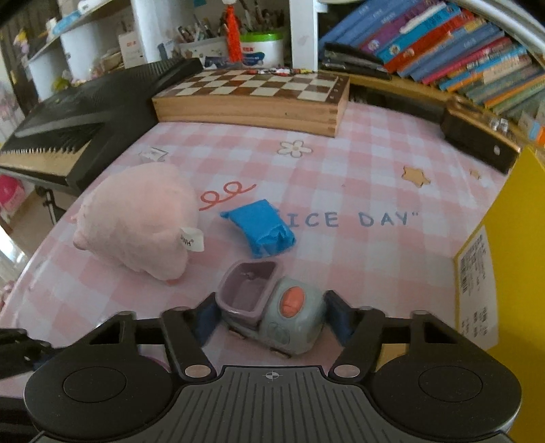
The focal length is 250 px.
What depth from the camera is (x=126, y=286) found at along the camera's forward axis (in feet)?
0.566

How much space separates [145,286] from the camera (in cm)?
17.2

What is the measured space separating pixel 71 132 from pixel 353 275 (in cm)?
55.5

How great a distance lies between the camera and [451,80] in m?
0.315

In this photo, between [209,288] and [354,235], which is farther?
[354,235]

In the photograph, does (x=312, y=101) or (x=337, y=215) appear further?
(x=312, y=101)

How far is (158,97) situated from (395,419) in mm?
423

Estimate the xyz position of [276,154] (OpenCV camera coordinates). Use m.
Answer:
(0.002, -0.086, 0.264)

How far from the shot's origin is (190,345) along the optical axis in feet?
0.225

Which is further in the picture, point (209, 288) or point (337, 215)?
point (337, 215)

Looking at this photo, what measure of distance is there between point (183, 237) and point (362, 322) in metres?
0.109

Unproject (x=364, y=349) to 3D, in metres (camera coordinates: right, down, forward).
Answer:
(0.026, 0.033, 0.064)

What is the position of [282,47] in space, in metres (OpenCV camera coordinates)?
(0.017, -0.373, 0.404)

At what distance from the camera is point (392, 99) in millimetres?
356

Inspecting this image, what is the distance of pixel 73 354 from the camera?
0.048 m

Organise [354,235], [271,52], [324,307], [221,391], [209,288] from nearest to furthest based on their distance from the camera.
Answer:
[221,391], [324,307], [209,288], [354,235], [271,52]

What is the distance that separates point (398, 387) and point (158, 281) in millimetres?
173

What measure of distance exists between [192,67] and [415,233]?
47.2cm

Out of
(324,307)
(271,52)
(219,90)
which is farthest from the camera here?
(271,52)

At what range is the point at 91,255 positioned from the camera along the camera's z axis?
192 millimetres

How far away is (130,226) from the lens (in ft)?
0.436

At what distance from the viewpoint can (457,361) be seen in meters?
0.048

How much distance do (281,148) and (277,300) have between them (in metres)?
0.199
